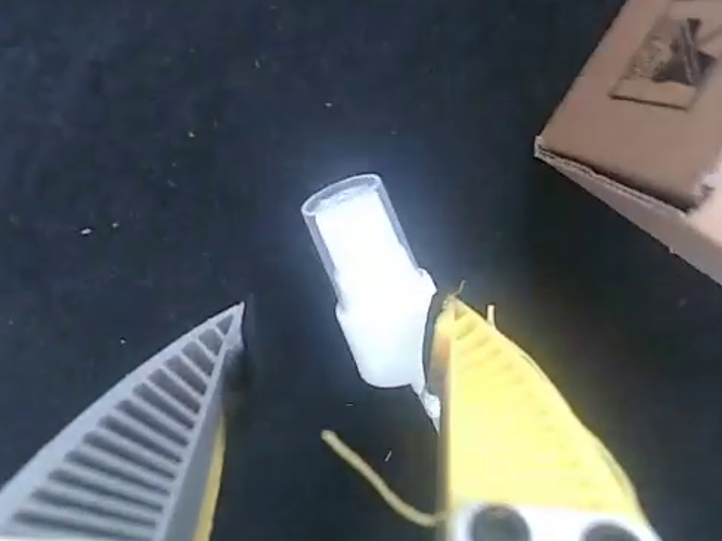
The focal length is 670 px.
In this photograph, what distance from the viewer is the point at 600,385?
18.5 cm

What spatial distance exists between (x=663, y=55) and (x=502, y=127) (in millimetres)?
37

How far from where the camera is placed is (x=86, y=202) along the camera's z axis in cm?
13.7

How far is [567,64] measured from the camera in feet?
0.502

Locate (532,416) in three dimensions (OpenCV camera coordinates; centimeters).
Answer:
(2.6, 2.2, 10.6)

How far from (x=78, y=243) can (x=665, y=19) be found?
128 mm

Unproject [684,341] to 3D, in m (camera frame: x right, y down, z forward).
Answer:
(0.087, 0.019, 0.187)

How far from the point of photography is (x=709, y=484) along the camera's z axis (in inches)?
8.14

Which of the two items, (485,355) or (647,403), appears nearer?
(485,355)

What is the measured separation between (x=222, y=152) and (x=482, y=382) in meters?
0.071

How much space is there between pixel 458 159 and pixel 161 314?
0.076 meters

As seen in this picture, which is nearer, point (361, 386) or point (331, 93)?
point (331, 93)

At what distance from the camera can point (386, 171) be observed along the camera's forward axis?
0.496ft

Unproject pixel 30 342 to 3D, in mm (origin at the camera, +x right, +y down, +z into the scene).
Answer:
(-72, 16, 144)

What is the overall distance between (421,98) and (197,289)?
6.6 cm

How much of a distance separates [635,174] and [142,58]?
3.78 inches

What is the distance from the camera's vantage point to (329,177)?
14.8 cm

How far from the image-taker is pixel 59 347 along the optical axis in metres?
0.146

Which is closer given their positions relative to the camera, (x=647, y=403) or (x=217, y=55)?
(x=217, y=55)

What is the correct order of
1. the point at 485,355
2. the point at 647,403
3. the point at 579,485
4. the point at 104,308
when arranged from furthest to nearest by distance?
the point at 647,403
the point at 104,308
the point at 485,355
the point at 579,485

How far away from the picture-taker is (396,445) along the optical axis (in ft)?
0.578

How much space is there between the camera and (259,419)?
164 millimetres

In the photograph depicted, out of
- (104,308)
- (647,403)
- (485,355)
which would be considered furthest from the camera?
(647,403)
